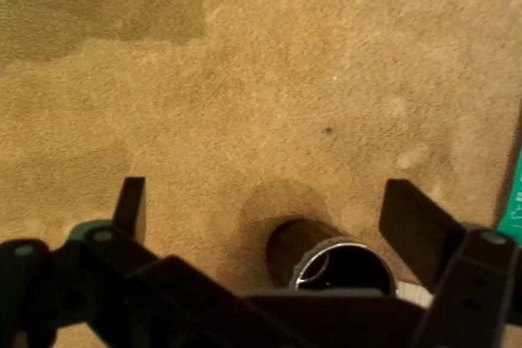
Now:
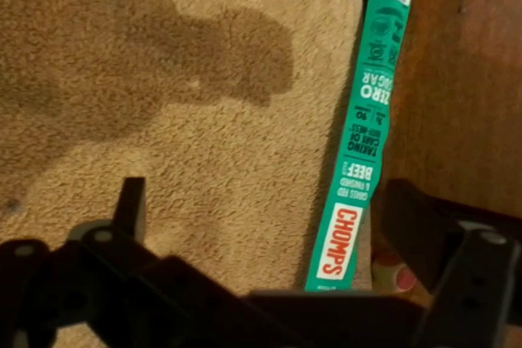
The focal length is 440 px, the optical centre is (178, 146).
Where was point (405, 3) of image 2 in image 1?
out of view
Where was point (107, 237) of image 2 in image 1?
on the gripper
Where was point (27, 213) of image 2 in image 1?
[336, 135]
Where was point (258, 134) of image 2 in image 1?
[476, 85]
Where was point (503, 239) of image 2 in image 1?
on the gripper
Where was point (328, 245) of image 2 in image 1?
out of view
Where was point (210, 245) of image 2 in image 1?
[444, 159]
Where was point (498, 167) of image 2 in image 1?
out of view
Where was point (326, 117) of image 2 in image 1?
out of view
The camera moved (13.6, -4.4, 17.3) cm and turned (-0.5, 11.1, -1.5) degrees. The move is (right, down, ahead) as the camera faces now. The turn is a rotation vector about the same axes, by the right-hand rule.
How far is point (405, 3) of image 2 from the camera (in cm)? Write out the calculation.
Match in image 1: out of view, so can't triangulate
Estimated depth ≈ 26.7 cm
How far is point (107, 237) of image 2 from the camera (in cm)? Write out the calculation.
Match in image 1: it moves with the camera, so can't triangulate
Estimated depth ≈ 11.4 cm
